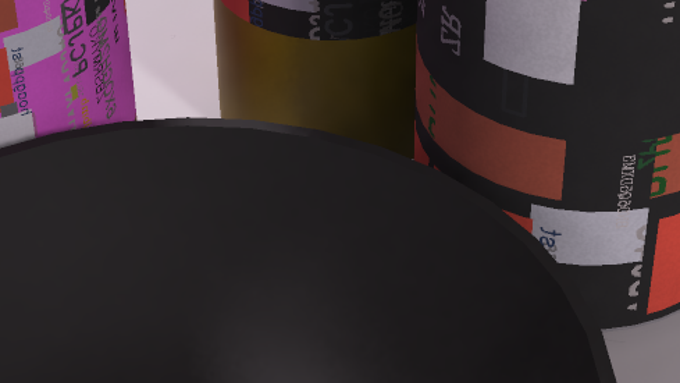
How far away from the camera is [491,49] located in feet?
1.218

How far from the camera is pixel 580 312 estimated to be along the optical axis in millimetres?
359

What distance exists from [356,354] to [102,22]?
0.304ft

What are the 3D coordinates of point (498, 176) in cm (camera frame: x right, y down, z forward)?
(3.3, -0.3, 38.9)

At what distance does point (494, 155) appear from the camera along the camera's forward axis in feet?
1.268

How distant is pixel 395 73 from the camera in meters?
0.443

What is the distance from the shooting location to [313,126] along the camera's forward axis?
449 millimetres

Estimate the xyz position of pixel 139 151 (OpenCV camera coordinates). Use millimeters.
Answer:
(-43, -9, 406)

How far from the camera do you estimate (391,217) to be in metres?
0.397

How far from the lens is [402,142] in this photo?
1.500 feet

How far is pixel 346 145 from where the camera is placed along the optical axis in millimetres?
400

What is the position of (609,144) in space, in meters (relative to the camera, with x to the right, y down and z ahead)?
(0.054, -0.009, 0.376)

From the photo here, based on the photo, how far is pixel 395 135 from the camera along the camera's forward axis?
0.454 metres
